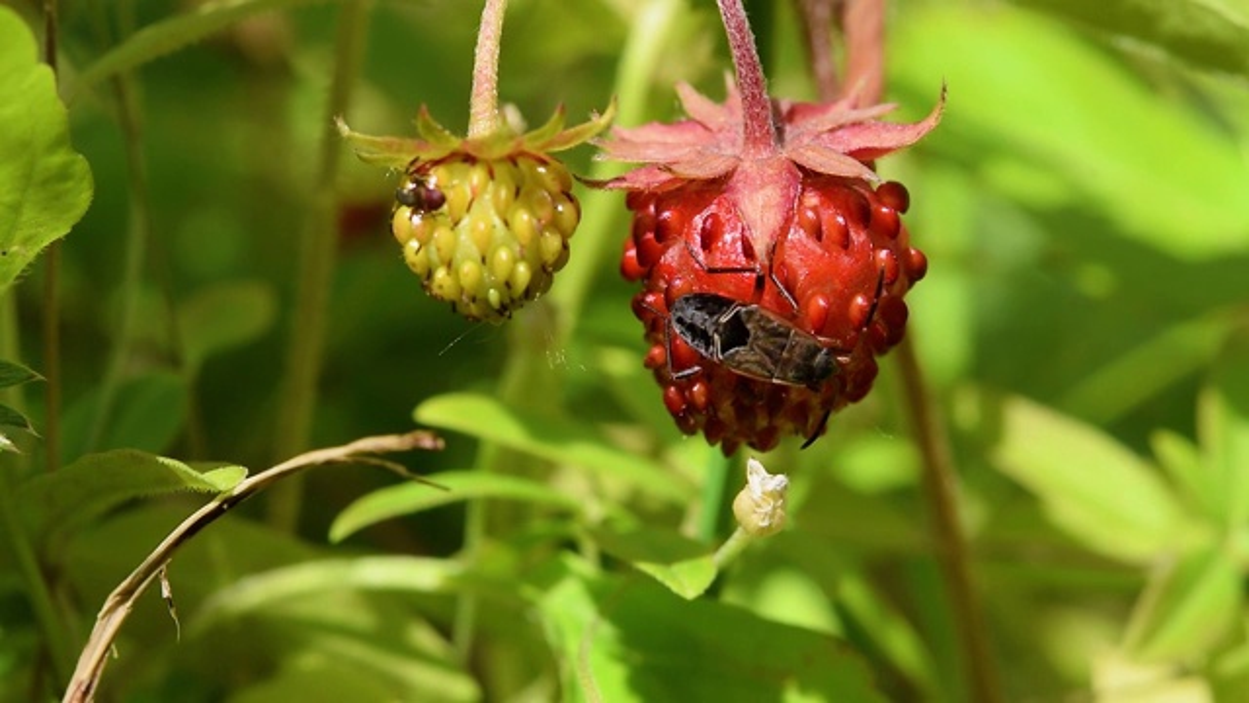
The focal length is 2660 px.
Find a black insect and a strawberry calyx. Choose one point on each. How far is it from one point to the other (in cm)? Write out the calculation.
Black insect: pixel (750, 340), depth ≈ 10.1 cm
Strawberry calyx: pixel (758, 166), depth ≈ 10.3 cm
Offset in the image plane ≈ 0.7 cm
Depth offset = 10.3 − 10.1 = 0.2 cm
Total distance = √(offset in the image plane² + depth offset²) = √(0.7² + 0.2²) = 0.7 cm
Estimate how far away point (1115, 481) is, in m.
0.14
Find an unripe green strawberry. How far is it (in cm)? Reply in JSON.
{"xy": [483, 209], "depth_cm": 9.9}
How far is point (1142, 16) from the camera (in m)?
0.12
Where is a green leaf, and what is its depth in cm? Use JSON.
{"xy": [551, 442], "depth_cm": 11.9}
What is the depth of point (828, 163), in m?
0.10
